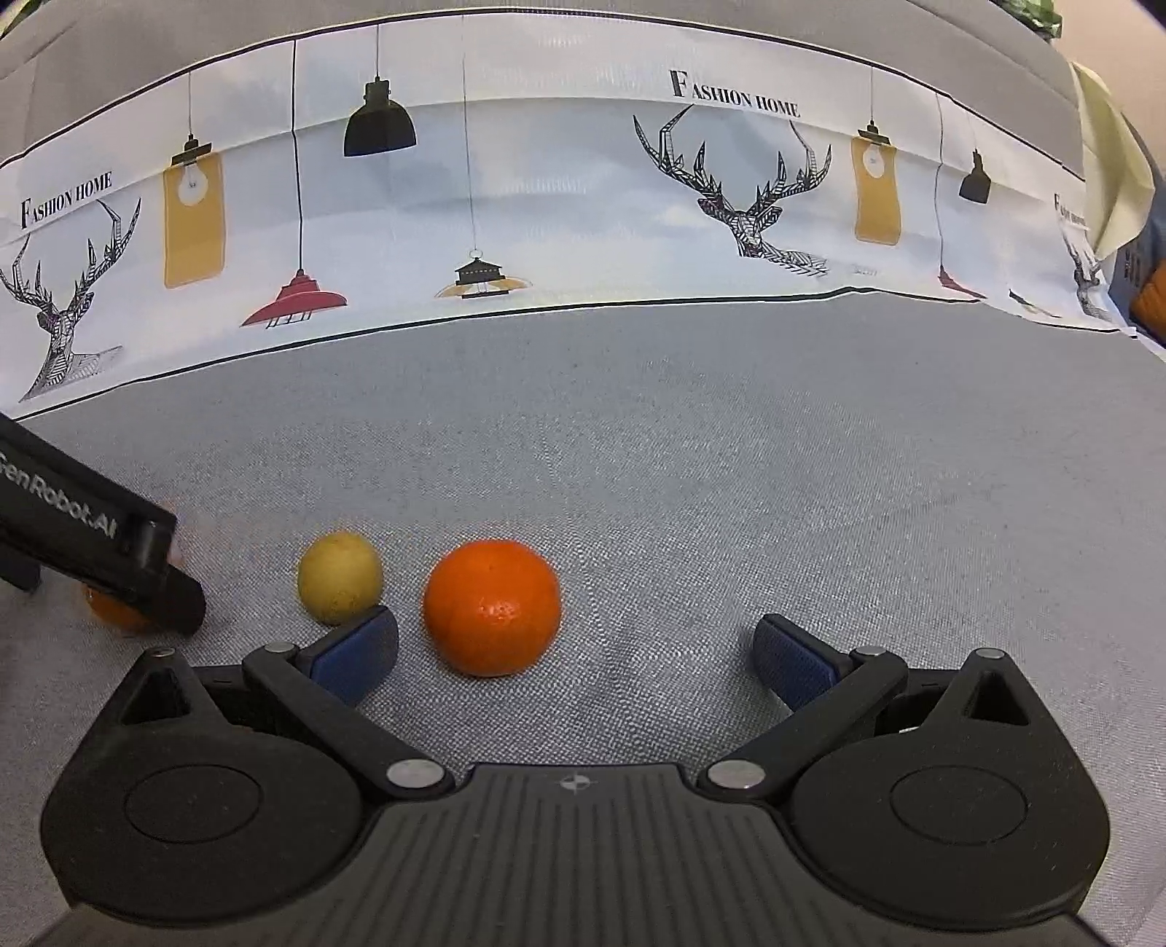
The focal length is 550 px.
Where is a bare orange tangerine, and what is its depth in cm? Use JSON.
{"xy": [492, 606], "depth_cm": 12.7}
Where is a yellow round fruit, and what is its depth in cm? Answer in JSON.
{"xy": [342, 577], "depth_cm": 14.3}
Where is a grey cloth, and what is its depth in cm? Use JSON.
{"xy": [933, 481], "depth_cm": 20.0}
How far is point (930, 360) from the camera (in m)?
0.29
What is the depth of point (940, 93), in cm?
37.1
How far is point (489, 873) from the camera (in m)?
0.04
